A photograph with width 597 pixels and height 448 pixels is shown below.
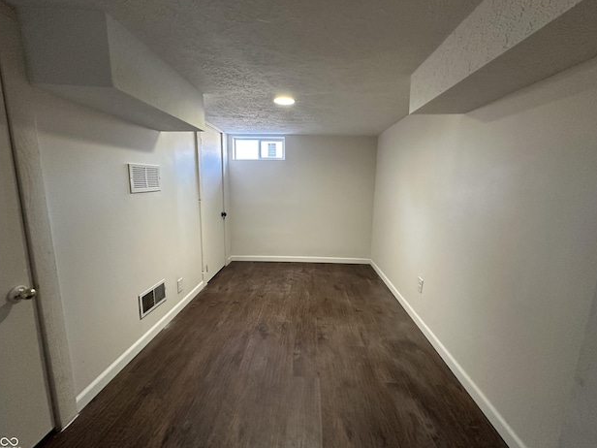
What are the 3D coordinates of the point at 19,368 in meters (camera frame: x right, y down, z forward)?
(-1.35, 0.70, 1.25)

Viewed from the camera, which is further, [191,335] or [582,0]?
[191,335]

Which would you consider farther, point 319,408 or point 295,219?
point 295,219

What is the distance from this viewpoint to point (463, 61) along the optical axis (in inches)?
45.8

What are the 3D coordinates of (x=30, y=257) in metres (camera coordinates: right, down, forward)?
(-1.34, 0.17, 1.28)

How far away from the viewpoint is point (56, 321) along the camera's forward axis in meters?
1.40

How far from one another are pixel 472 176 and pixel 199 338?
8.53 ft

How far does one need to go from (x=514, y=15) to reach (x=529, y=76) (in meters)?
0.41

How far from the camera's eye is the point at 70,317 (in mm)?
1518

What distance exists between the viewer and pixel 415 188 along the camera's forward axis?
8.95 feet

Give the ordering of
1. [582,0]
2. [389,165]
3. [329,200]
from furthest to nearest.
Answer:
[329,200], [389,165], [582,0]

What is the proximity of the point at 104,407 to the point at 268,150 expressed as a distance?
3.81 m

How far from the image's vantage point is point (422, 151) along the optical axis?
2.57 m

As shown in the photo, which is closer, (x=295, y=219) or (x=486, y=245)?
(x=486, y=245)

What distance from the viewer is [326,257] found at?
464 cm

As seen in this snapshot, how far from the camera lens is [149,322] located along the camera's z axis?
229cm

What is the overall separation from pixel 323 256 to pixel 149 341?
3.00 metres

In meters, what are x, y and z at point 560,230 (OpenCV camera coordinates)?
(1.16, 0.03, 1.10)

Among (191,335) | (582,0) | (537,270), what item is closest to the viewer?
(582,0)

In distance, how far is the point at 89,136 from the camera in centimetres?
161

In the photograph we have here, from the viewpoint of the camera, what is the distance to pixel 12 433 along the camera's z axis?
1225mm

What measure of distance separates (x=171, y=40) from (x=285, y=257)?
372cm

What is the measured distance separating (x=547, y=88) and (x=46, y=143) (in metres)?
2.52
